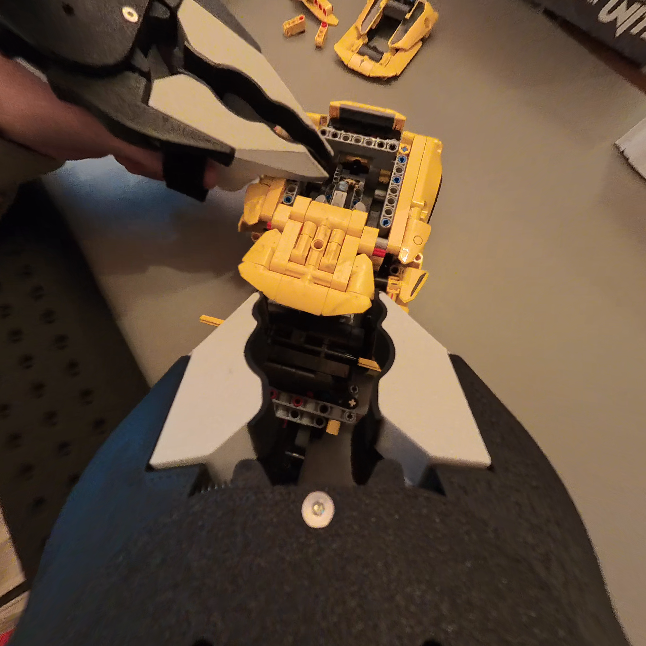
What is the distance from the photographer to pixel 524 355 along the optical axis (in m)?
0.20

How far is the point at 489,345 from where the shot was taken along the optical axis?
0.20 meters

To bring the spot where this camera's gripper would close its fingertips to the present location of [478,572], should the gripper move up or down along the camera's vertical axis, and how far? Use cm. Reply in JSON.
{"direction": "down", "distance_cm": 5.4}

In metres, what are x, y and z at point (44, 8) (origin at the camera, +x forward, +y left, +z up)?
(0.106, 0.109, 0.123)

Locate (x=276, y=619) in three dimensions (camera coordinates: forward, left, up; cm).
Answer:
(3.8, 0.7, -4.2)

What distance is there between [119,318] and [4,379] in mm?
72

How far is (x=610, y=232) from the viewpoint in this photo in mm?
218

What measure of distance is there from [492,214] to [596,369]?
0.14 metres

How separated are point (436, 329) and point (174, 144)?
0.637 ft

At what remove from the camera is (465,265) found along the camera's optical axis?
21.3cm

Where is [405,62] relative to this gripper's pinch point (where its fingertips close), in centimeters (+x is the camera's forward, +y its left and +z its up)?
(10.6, -7.9, 23.3)

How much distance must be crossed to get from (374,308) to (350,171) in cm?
12.3

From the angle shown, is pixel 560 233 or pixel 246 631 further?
pixel 560 233

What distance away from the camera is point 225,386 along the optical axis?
8.0cm

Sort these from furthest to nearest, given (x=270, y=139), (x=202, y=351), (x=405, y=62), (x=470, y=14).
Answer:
(x=470, y=14), (x=405, y=62), (x=270, y=139), (x=202, y=351)

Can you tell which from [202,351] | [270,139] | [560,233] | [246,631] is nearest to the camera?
[246,631]

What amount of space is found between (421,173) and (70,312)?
25.3 centimetres

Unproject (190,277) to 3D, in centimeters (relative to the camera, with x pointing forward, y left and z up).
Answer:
(21.3, 10.4, 3.6)

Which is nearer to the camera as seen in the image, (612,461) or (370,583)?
(370,583)

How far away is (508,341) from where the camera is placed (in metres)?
0.20

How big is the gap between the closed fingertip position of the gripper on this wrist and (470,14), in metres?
0.36

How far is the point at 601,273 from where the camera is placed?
209 mm

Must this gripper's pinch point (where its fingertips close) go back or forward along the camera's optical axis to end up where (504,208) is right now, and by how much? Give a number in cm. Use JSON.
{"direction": "forward", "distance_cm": 7.3}

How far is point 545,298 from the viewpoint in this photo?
8.07 inches

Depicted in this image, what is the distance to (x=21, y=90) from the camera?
13.8 centimetres

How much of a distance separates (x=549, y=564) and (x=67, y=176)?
365 mm

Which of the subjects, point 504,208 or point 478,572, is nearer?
point 478,572
